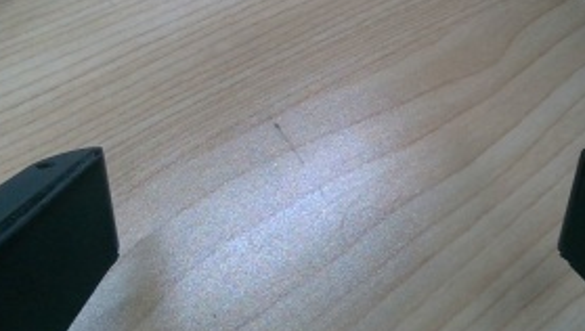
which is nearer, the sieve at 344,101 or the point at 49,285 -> sieve not visible
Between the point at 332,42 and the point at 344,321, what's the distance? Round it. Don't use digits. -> eight centimetres
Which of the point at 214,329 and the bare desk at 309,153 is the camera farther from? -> the bare desk at 309,153
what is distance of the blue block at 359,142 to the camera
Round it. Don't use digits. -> not in this picture
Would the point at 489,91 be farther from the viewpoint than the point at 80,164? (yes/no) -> yes
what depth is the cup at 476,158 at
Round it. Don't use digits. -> no cup visible
